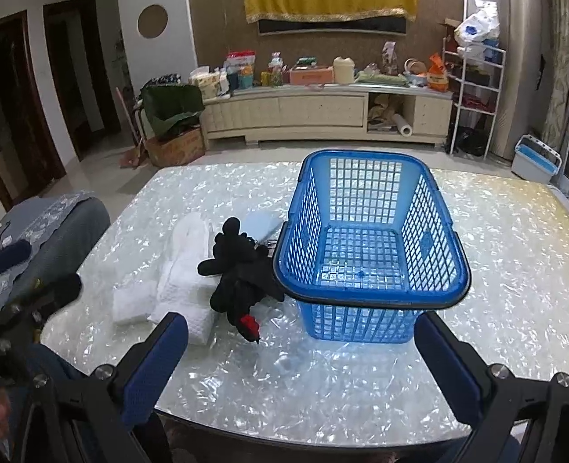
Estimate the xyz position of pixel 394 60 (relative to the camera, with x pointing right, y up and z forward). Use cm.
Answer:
(66.2, 106.4, 132.5)

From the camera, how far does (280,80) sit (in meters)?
1.45

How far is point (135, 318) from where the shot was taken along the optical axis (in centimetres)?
32.9

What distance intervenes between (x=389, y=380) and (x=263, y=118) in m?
1.66

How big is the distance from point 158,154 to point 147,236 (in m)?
1.31

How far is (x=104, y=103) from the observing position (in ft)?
8.67

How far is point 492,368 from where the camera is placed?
57 millimetres

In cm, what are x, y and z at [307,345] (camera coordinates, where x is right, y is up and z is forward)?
(2.6, -13.5, 29.9)

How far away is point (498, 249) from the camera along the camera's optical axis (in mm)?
363

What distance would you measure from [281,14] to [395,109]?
1043mm

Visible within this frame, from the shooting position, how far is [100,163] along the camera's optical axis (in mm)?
2104

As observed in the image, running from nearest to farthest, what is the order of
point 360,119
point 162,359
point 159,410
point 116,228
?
point 162,359 → point 159,410 → point 116,228 → point 360,119

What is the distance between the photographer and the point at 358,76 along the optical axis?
1.41 meters

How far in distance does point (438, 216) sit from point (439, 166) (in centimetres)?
140.8

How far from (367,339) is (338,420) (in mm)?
97

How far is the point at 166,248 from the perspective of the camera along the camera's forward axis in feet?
1.49

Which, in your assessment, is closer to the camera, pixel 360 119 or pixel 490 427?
pixel 490 427

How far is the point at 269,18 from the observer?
1.38 metres

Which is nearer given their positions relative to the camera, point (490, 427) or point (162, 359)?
point (490, 427)

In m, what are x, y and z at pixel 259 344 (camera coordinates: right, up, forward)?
(-0.032, -0.136, 0.307)

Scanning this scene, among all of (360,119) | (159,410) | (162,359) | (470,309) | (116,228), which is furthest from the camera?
(360,119)

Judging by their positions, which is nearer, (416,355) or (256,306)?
(416,355)

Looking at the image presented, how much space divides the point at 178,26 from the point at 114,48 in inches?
62.45
